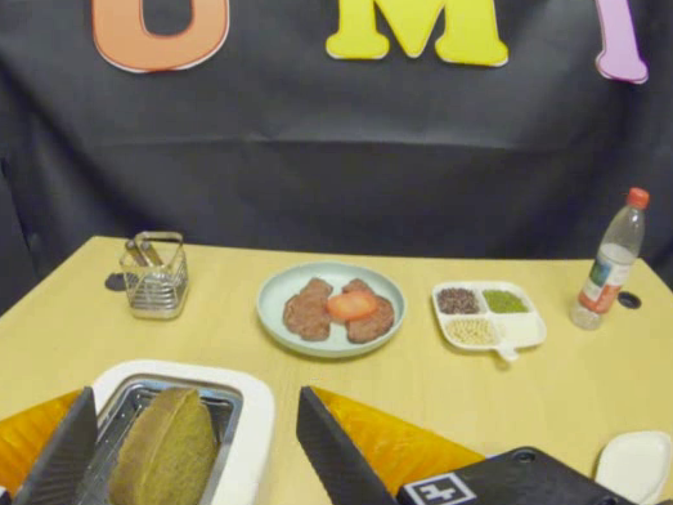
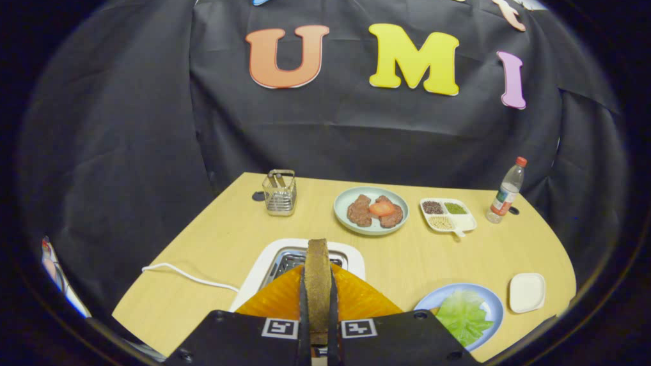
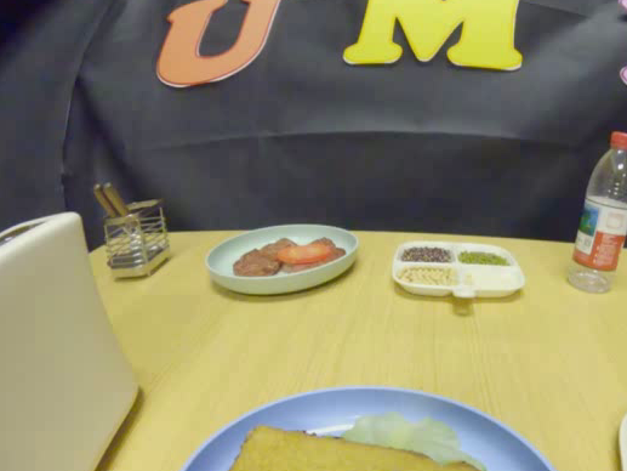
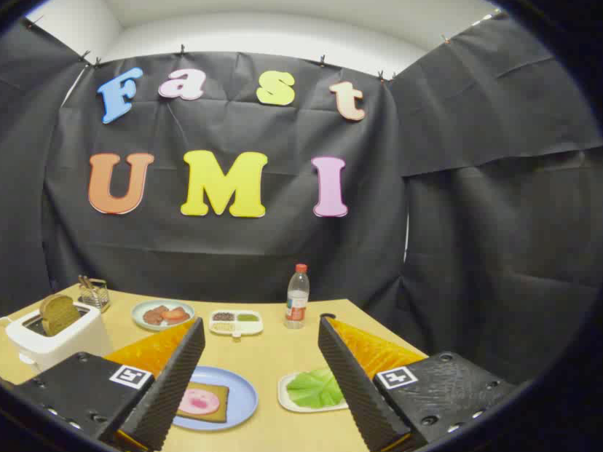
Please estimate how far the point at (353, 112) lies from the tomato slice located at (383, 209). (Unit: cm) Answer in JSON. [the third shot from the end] {"value_cm": 41.6}
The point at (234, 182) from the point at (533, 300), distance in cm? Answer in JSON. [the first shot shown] {"value_cm": 60.7}
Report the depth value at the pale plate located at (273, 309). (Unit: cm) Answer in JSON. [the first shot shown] {"value_cm": 56.9}
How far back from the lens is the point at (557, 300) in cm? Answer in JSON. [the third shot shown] {"value_cm": 38.6}
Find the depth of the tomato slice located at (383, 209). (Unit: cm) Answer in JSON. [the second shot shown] {"value_cm": 53.5}
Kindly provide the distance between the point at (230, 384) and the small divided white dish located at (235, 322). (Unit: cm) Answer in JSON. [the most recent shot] {"value_cm": 31.3}
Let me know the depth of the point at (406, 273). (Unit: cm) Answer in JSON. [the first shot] {"value_cm": 70.1}
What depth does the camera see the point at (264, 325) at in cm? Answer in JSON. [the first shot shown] {"value_cm": 52.3}
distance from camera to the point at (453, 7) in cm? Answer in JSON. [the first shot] {"value_cm": 64.0}
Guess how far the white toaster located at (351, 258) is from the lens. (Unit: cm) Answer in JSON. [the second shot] {"value_cm": 21.9}
